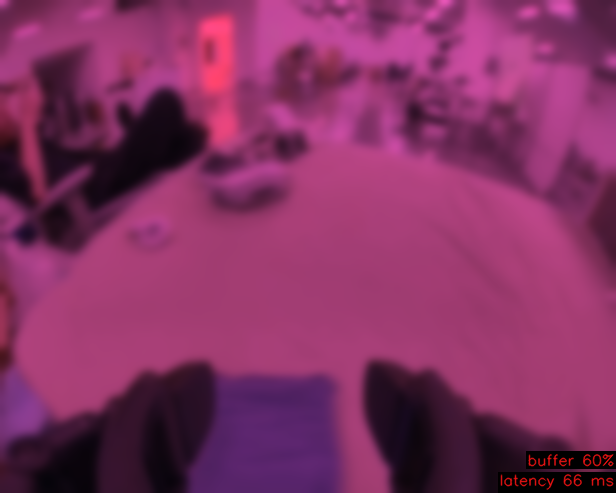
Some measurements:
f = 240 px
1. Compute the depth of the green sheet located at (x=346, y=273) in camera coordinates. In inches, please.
17.6
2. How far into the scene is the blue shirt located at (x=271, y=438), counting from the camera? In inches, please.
9.0
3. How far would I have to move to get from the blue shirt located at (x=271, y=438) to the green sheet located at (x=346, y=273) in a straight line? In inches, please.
11.9
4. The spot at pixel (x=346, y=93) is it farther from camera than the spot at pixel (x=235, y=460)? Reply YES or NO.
YES
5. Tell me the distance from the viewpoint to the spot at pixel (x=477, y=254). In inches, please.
20.9
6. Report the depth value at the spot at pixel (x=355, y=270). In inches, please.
17.9
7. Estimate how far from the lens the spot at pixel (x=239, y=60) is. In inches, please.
205.4
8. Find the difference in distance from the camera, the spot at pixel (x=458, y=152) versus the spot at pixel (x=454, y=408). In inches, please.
112.3
